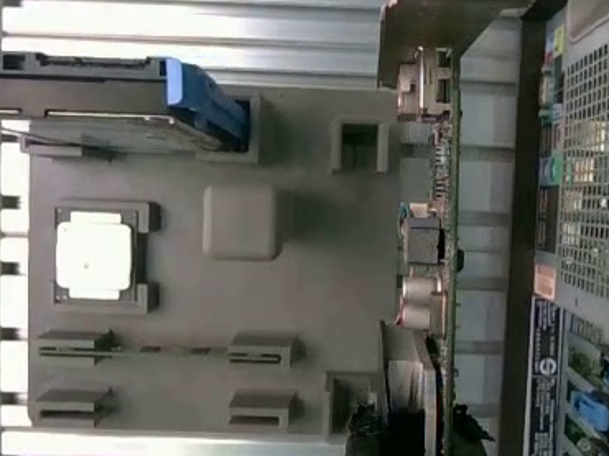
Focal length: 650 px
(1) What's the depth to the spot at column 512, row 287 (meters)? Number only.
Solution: 0.370
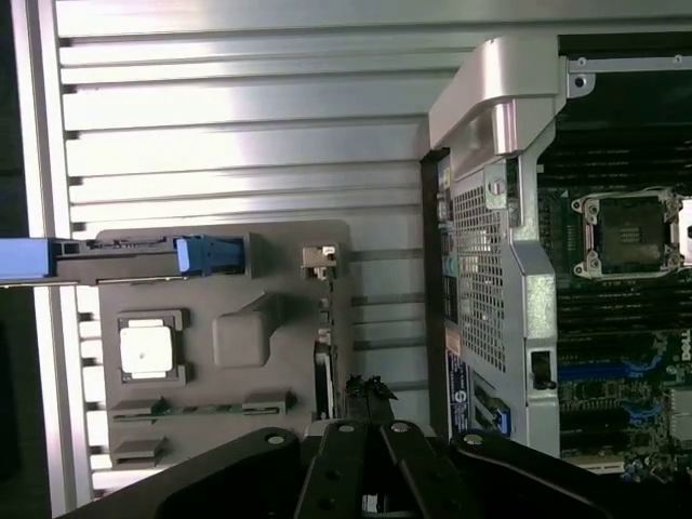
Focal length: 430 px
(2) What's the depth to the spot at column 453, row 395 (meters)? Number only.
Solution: 0.369
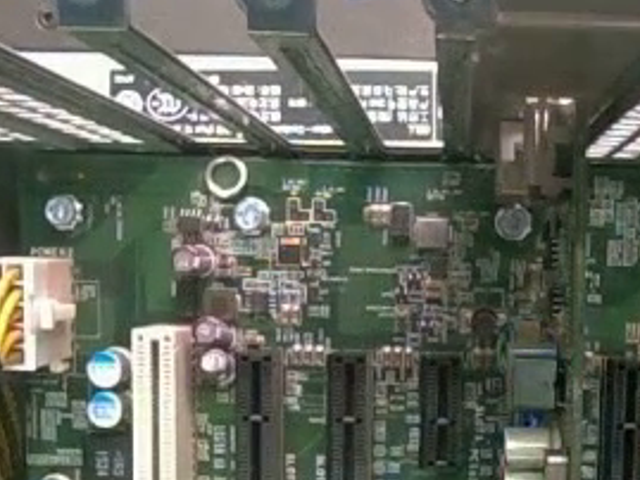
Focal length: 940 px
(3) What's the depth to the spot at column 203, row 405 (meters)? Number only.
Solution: 0.215
